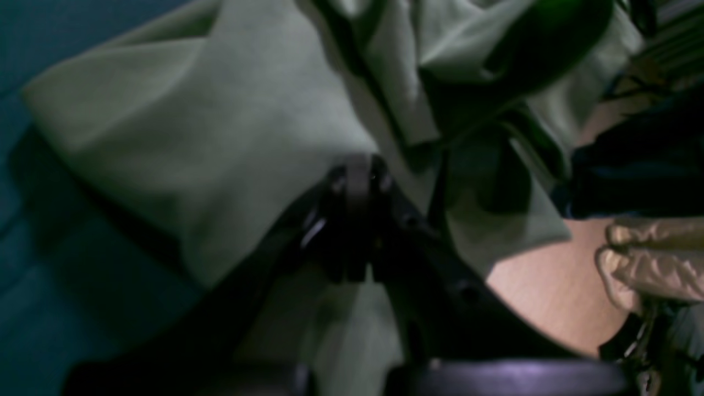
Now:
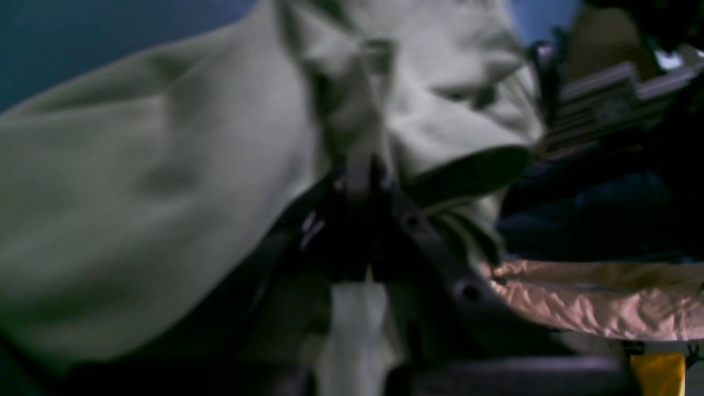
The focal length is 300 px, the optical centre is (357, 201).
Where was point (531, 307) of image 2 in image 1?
[659, 279]
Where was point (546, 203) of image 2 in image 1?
[674, 146]
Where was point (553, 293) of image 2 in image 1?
[686, 262]
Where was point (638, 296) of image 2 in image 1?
out of view
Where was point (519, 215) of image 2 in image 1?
[636, 164]
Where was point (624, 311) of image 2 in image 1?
out of view
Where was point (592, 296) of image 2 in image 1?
out of view
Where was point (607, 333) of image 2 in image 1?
out of view
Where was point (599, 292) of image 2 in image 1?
out of view
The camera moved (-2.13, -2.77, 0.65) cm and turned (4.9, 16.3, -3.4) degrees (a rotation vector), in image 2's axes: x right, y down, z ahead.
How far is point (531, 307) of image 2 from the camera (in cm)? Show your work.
Match in image 1: (659, 279)
Lens distortion: small
Corrected for the turn = (659, 279) rotated by (-4.9, -16.3, 3.4) degrees = (523, 301)
Shift in x = 523 - 531 = -8 px, too small to triangulate
Depth: about 148.6 cm
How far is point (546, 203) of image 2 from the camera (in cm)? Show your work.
Match in image 1: (674, 146)
Lens distortion: too large to triangulate
Depth: about 75.8 cm
